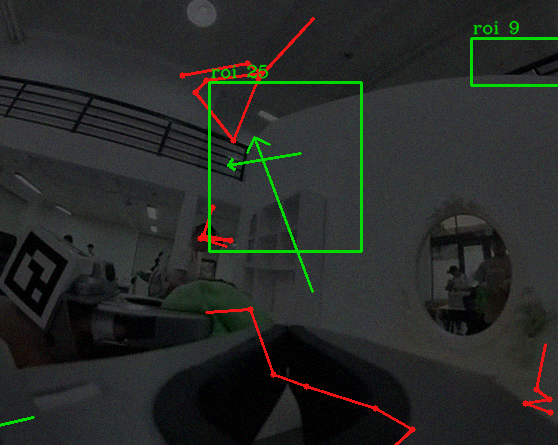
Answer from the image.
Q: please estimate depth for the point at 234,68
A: Roughly 4.08 m
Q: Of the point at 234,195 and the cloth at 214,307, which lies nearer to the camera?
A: The cloth at 214,307
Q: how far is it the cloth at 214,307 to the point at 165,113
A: Roughly 4.46 m
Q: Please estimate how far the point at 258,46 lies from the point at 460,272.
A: Roughly 5.26 m
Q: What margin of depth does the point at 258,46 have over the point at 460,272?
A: Roughly 2.93 m
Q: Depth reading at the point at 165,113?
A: Roughly 3.45 m
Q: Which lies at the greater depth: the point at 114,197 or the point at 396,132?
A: The point at 114,197
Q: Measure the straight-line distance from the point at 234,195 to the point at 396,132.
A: Roughly 2.91 m
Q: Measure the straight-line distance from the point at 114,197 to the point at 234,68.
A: Roughly 3.89 m
